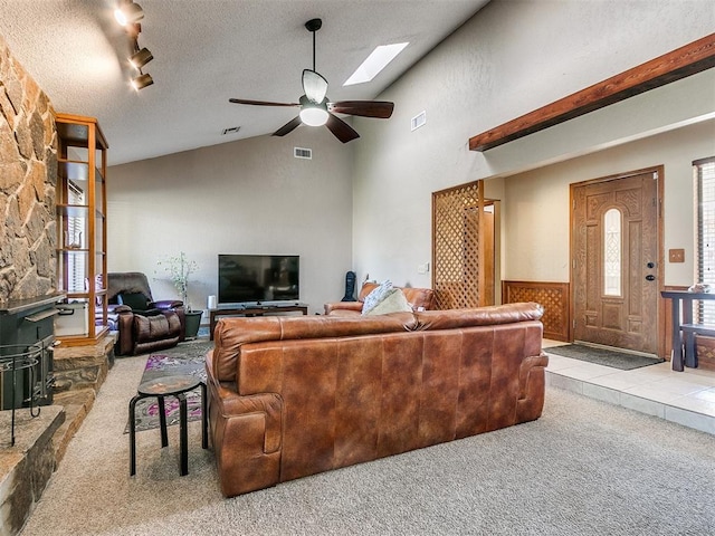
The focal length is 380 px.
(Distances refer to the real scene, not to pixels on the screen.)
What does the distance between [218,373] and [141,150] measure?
4969 millimetres

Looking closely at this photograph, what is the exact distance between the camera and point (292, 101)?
17.5ft

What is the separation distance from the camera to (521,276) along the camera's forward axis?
563 cm

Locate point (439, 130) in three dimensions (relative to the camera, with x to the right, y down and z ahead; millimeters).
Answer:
(1171, -1967, 5383)

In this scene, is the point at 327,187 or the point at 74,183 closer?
the point at 74,183

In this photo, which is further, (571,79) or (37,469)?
(571,79)

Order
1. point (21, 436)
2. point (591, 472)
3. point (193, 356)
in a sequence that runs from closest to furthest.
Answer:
point (21, 436)
point (591, 472)
point (193, 356)

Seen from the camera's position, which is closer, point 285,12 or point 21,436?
point 21,436

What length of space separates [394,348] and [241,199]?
556 cm

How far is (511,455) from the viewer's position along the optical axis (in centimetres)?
225

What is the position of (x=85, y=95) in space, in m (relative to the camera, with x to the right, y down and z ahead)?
(-2.32, -1.47, 3.22)

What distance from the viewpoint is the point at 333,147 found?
766 cm

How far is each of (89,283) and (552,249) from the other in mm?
5459

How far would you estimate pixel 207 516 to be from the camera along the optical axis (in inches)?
66.4

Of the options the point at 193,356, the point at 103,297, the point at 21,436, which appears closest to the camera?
the point at 21,436

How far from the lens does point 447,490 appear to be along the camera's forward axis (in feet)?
6.20

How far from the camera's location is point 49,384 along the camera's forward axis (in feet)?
8.54

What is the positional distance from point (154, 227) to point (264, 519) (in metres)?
5.71

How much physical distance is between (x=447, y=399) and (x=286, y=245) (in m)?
5.41

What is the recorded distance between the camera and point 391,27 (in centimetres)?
433

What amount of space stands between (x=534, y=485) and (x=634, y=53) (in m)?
3.44

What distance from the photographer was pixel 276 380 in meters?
1.84

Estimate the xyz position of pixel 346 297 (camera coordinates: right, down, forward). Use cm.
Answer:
(-21, 58, 737)
